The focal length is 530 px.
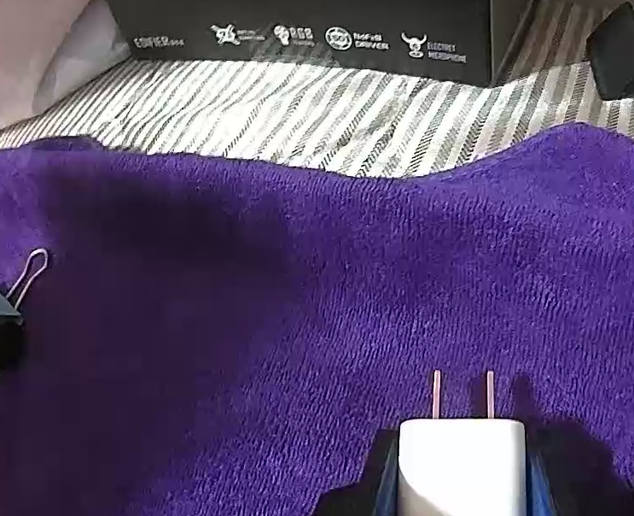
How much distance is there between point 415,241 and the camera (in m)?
0.128

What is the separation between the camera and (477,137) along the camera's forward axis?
18.3cm

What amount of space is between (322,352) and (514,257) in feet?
0.193

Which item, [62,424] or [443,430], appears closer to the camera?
[443,430]

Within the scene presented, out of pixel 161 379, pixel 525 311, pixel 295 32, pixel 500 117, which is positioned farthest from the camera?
pixel 295 32

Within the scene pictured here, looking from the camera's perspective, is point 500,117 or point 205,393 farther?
point 500,117

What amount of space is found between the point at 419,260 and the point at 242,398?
0.063 meters

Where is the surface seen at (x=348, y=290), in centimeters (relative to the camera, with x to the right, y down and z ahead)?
(0.9, 0.9, 14.5)

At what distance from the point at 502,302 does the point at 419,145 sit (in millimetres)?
86

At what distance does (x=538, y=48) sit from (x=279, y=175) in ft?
0.450

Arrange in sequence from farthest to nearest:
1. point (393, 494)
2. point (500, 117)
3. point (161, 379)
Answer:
1. point (500, 117)
2. point (161, 379)
3. point (393, 494)

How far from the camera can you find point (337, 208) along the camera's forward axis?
0.446 feet

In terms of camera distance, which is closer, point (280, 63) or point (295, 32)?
point (295, 32)

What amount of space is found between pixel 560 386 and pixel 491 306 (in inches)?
1.03

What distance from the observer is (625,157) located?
10.9cm

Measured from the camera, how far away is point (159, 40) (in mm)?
262

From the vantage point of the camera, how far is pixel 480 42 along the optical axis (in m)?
0.178

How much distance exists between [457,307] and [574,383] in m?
0.035

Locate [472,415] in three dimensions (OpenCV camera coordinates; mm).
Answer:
(37, 38, 119)

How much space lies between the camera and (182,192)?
161 mm

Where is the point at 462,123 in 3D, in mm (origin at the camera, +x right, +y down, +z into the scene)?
(53, -51, 188)

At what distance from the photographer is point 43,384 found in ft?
0.573

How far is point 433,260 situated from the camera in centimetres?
12.7
